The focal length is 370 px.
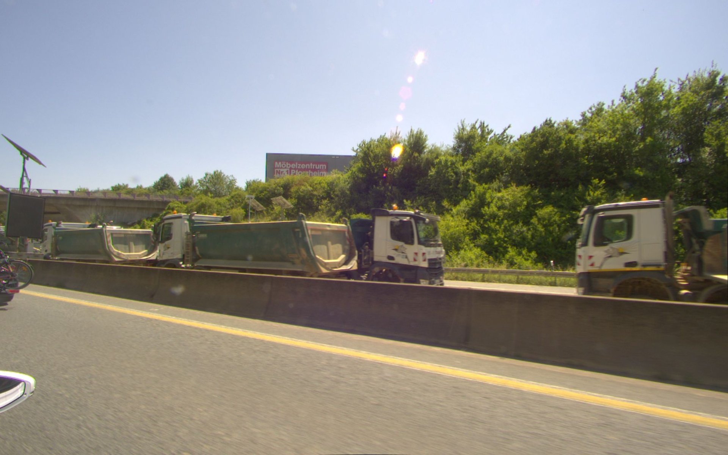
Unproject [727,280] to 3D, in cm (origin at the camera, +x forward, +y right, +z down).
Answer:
(735, 717, 88)

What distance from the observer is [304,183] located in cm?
4961

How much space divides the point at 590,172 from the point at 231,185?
68.7 m

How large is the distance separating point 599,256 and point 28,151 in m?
24.9

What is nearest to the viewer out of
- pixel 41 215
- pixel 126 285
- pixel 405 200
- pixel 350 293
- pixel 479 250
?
pixel 350 293

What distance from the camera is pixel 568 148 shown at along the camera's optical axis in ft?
90.7

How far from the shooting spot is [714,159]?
23.6 meters

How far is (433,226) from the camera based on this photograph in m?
13.5

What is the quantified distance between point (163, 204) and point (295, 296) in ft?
205

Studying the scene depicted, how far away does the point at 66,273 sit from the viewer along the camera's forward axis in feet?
41.3

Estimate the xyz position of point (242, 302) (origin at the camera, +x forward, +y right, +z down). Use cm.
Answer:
(781, -255, 137)

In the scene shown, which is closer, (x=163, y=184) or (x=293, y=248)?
(x=293, y=248)

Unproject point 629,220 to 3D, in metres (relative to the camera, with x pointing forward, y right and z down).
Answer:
(9.80, 6.99, -0.35)

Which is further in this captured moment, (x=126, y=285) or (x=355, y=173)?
(x=355, y=173)

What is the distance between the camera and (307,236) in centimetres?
1120

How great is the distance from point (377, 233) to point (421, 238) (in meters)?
1.63

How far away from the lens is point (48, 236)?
22.0 meters

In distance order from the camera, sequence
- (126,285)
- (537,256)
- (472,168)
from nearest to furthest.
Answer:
(126,285), (537,256), (472,168)

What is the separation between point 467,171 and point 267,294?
30.2 m

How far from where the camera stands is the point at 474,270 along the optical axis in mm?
23176

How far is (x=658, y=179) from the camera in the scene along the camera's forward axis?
84.5ft

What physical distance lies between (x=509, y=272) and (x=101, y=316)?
2022 cm

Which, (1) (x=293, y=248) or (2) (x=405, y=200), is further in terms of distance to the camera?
(2) (x=405, y=200)
